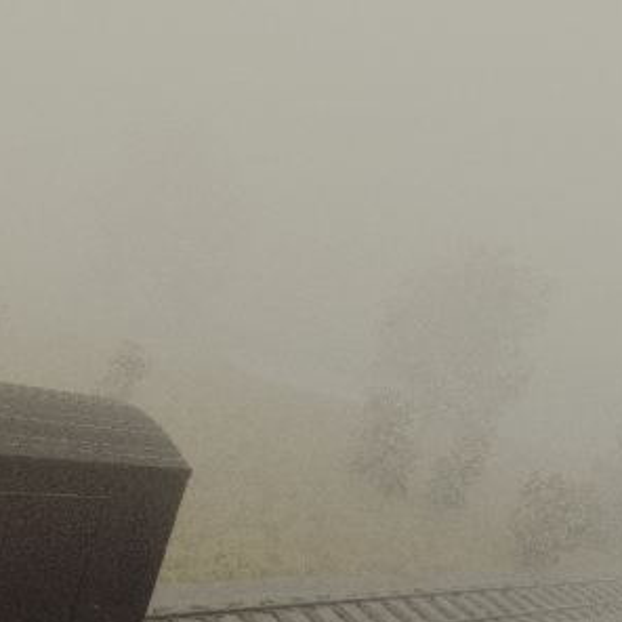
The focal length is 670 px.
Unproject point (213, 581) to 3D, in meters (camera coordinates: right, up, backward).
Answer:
(-2.74, -7.58, -17.83)

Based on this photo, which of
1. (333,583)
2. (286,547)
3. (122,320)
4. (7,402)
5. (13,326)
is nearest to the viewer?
(7,402)

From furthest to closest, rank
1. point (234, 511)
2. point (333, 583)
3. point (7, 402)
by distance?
1. point (234, 511)
2. point (333, 583)
3. point (7, 402)

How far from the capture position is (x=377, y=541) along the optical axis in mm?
25475

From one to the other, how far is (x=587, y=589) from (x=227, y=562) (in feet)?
54.1

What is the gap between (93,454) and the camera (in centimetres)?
1000

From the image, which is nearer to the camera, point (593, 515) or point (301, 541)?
point (301, 541)

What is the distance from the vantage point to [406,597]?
19576 mm

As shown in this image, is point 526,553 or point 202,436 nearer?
point 526,553

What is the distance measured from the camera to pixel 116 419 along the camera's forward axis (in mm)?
11485

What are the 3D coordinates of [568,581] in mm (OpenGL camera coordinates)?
(10972, -11476, -26666)

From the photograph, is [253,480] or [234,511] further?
[253,480]

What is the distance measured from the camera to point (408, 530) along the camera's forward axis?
27.5 metres

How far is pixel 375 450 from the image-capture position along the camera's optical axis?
32.2 metres

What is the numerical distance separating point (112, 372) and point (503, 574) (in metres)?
18.7

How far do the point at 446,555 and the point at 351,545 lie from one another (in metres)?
4.29
